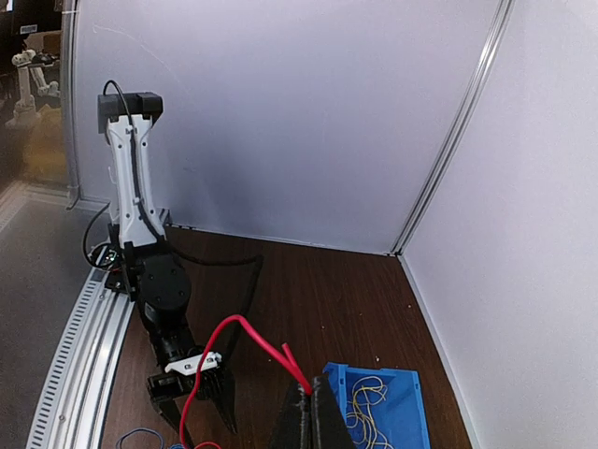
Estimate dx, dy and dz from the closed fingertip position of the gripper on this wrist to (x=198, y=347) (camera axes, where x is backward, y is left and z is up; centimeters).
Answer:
(-28.1, 13.7, -10.7)

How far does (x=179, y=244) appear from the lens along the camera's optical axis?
2.499 feet

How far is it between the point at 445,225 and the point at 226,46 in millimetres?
711

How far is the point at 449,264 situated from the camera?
0.766 meters

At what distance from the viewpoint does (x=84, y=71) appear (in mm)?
584

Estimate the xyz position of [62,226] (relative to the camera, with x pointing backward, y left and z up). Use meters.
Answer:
(-0.670, 0.638, -0.011)

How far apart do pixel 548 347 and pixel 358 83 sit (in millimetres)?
693

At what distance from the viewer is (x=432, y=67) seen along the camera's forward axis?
26.66 inches

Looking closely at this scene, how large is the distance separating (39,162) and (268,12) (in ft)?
2.987

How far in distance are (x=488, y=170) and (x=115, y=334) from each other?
0.887m

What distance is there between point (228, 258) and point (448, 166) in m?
0.644

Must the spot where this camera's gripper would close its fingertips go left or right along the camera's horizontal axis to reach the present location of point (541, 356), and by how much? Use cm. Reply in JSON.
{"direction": "right", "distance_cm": 44.0}

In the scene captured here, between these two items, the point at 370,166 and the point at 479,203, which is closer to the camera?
the point at 479,203

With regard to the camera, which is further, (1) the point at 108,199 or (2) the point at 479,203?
(1) the point at 108,199

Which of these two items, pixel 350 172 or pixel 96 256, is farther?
pixel 350 172

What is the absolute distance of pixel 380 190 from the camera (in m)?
0.883

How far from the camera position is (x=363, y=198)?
89.6cm

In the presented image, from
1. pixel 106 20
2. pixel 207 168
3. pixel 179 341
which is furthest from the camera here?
pixel 207 168

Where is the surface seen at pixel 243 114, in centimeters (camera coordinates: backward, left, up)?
(-71.5, 14.3, 25.6)

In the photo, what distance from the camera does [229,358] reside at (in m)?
0.556

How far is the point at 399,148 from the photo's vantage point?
2.652 feet

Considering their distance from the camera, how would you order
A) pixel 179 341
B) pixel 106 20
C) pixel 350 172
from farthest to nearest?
pixel 350 172 > pixel 106 20 > pixel 179 341

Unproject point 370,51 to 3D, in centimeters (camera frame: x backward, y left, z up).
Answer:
(-64.8, -15.4, 39.2)

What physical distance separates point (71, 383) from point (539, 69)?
1108 mm

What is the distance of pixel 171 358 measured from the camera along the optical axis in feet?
1.100

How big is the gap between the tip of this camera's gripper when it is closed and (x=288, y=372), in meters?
0.529

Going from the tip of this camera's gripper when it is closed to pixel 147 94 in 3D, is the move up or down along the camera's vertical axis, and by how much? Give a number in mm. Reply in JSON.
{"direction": "up", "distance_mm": 239}
